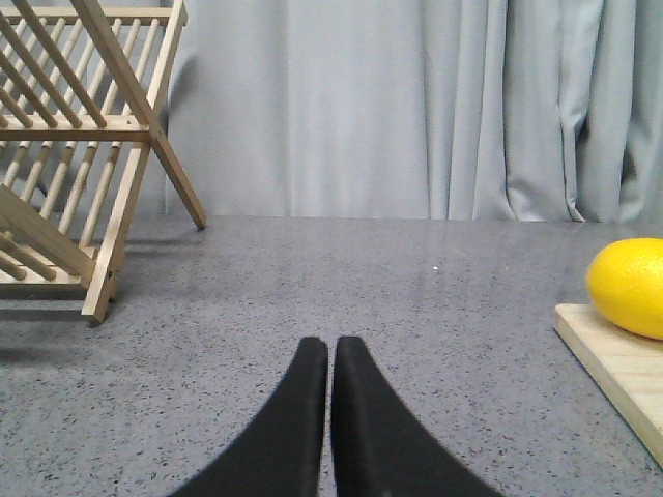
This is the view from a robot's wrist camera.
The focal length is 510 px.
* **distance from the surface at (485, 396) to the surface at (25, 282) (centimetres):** 33.3
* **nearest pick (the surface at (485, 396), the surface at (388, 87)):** surface at (485, 396)
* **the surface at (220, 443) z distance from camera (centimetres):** 26.7
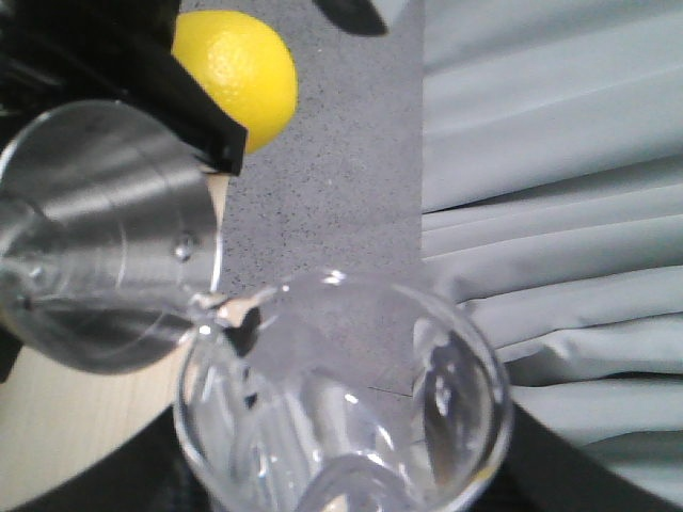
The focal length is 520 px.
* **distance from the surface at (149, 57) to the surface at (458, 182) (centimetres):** 48.7
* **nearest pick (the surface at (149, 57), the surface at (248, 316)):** surface at (248, 316)
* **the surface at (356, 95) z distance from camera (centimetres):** 49.0
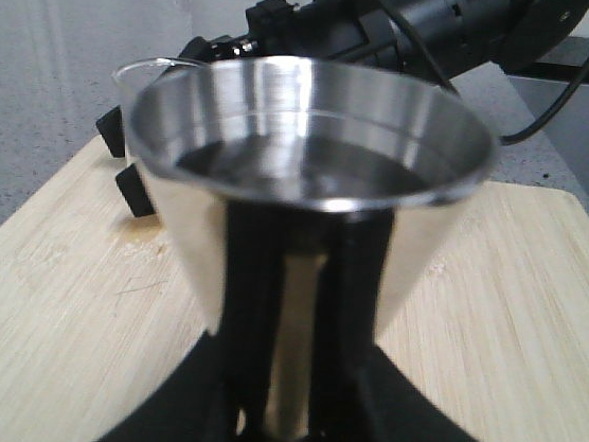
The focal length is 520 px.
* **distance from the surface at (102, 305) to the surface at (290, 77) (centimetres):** 14.4
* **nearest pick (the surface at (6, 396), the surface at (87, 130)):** surface at (6, 396)
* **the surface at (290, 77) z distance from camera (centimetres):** 8.6
